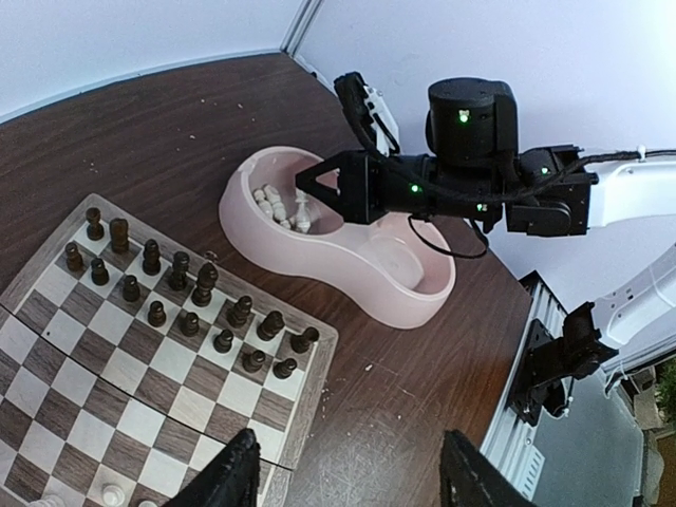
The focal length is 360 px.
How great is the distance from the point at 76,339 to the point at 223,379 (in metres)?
0.127

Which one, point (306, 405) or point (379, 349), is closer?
point (306, 405)

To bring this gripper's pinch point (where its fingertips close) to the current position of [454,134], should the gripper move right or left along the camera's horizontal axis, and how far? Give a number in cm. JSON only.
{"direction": "right", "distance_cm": 8.0}

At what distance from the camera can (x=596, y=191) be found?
239 mm

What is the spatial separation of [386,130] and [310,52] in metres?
0.516

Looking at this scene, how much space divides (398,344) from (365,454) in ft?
0.446

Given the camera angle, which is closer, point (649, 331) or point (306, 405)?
point (306, 405)

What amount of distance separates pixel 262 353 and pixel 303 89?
508 millimetres

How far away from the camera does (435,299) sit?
399 millimetres

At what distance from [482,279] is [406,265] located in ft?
0.551

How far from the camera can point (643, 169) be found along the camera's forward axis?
0.224 metres

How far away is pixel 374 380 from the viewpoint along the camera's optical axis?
36.7 cm

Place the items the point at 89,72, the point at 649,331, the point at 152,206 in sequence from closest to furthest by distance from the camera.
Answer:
the point at 152,206, the point at 89,72, the point at 649,331

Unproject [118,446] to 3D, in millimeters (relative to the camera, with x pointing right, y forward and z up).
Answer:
(-168, 200, -133)

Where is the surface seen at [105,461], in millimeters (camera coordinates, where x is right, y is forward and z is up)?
(-176, 189, -142)

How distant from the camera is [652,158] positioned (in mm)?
227

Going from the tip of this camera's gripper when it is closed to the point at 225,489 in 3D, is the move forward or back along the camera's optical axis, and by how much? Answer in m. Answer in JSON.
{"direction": "back", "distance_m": 0.028}

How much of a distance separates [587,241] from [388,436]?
0.524 metres

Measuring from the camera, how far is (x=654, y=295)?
0.311m

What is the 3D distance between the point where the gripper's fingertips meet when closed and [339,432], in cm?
24.9

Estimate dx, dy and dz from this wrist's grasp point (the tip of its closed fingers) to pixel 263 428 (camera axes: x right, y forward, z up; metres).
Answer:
(-0.070, 0.170, -0.080)

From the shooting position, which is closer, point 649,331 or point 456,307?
point 456,307

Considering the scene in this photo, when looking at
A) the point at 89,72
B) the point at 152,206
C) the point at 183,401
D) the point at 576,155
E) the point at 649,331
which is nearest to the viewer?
the point at 183,401

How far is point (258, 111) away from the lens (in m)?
0.501

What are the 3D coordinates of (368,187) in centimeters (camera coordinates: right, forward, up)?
(1.8, 30.7, 6.7)

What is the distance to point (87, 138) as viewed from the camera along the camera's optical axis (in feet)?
1.091

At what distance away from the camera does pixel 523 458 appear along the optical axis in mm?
401
